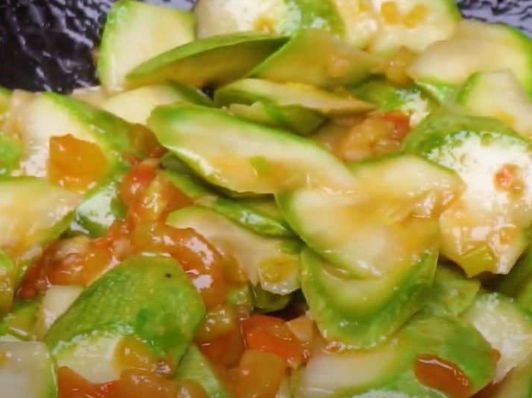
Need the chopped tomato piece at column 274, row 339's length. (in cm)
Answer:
1.8
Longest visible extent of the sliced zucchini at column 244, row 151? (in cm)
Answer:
5.3
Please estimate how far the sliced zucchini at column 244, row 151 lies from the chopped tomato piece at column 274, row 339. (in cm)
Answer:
4.7
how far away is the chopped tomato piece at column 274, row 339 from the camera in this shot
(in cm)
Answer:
34.2
